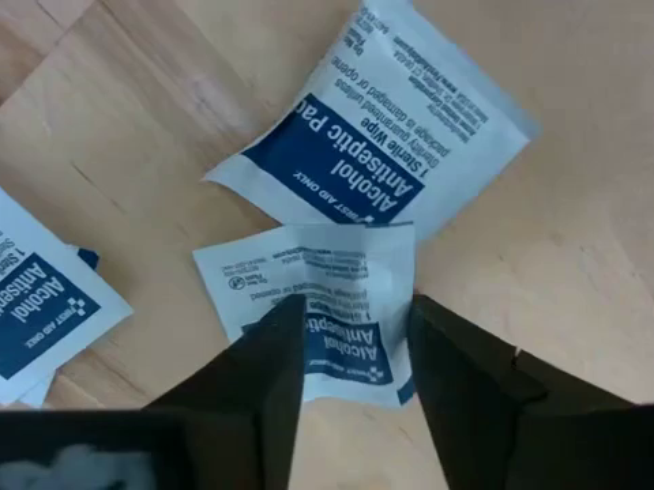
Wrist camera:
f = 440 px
### Along the viewing direction, how far away is point x=432, y=413? Tell me briefly.
About 3.5 inches.

### Give me the direct distance from point x=432, y=413 to point x=106, y=236. Tell me briefly.
roughly 3.0 inches

### Find out if point x=247, y=149 is farther than 7 inches from the camera
(Y/N)
N

### Would you say point x=420, y=40 lies more than 6 inches from where the camera is? (Y/N)
N

